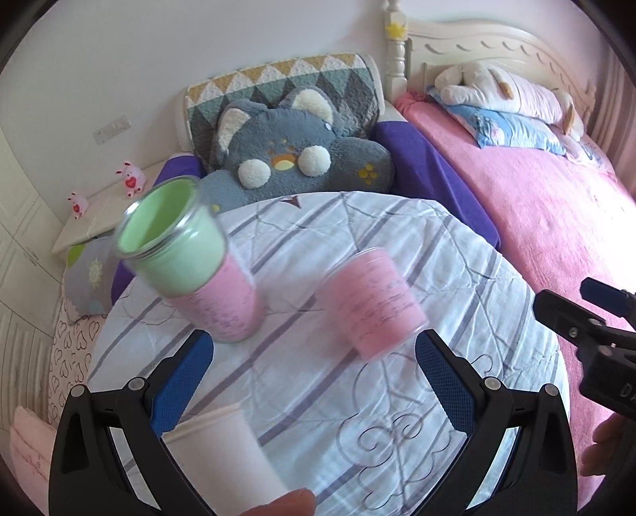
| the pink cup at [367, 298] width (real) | 5.8 centimeters |
